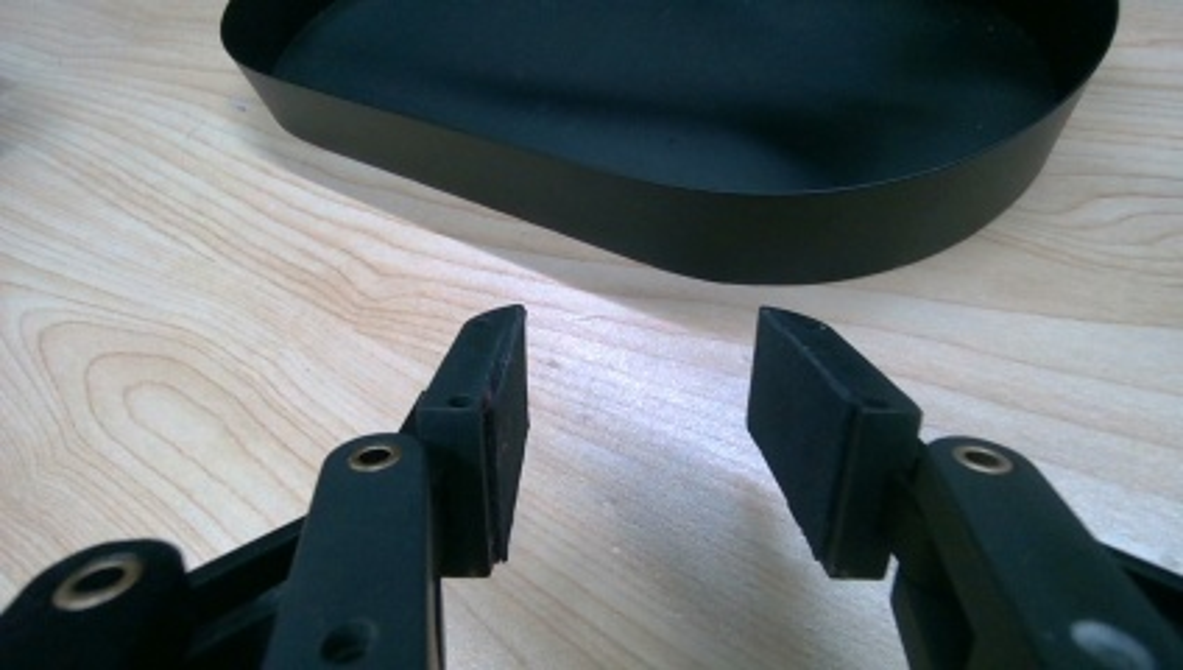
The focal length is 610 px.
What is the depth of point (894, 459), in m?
0.073
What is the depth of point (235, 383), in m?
0.161
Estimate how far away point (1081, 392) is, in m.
0.119
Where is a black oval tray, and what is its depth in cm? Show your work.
Pixel: (763, 140)
Edge pixels: (311, 140), (1053, 140)
Size in pixels = 1053 - 311 = 742 px
Physical size ≈ 21.8 cm
Depth = focal length × physical size / size in pixels = 610 × 21.8 / 742 = 17.9 cm
